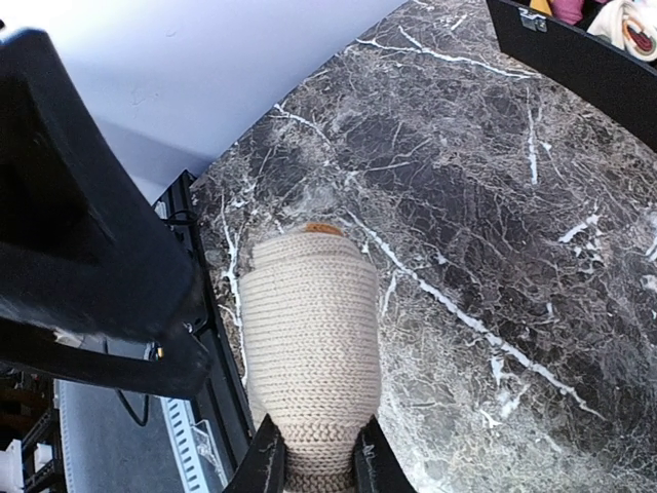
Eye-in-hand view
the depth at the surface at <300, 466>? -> approx. 7.1 centimetres
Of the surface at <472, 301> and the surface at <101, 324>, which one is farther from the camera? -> the surface at <472, 301>
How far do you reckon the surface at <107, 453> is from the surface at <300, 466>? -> approx. 51.0 centimetres
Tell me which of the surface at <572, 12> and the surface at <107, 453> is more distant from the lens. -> the surface at <107, 453>
